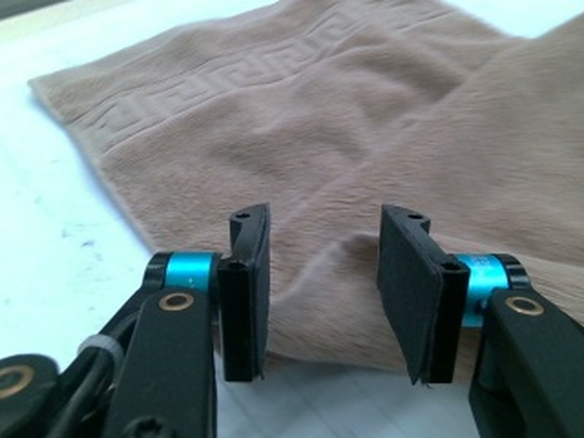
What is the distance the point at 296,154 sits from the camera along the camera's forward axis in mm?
229

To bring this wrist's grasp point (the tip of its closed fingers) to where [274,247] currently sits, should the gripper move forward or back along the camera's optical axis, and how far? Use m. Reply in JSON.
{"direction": "forward", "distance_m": 0.065}

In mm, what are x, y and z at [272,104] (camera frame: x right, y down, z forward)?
(-13, -74, 258)

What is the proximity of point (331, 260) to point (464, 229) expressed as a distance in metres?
0.075

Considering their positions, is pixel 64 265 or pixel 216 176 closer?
pixel 64 265

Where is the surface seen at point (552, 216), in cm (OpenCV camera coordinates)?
(12.9, -0.1, 19.7)

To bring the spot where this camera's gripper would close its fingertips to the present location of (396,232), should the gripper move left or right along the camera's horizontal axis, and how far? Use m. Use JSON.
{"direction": "right", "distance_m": 0.019}

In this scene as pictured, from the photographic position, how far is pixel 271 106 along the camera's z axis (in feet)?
0.839

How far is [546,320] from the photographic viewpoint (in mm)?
67

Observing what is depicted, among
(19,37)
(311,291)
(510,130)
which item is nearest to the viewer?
(311,291)

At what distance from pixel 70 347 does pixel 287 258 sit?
0.321 feet

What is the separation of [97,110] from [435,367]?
251 millimetres

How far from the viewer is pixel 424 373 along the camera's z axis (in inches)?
3.31

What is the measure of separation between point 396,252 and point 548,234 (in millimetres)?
130

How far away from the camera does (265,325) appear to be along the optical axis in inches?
3.68

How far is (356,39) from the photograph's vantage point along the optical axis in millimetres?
285

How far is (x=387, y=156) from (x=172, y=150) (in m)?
0.124

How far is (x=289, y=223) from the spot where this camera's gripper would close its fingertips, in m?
0.070

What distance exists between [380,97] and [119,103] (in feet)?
0.555

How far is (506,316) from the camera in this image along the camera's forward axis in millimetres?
69

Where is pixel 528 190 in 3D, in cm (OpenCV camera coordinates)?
(12.2, -1.5, 20.5)

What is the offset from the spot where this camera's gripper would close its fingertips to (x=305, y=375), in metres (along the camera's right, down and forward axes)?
(-0.003, 0.056, 0.046)

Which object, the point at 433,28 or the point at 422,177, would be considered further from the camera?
the point at 433,28

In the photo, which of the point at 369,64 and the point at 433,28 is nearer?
the point at 369,64

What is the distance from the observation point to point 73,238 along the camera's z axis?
0.194 metres

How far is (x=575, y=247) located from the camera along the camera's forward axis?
0.188m

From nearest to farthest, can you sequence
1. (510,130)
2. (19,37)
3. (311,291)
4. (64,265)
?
(311,291)
(64,265)
(510,130)
(19,37)
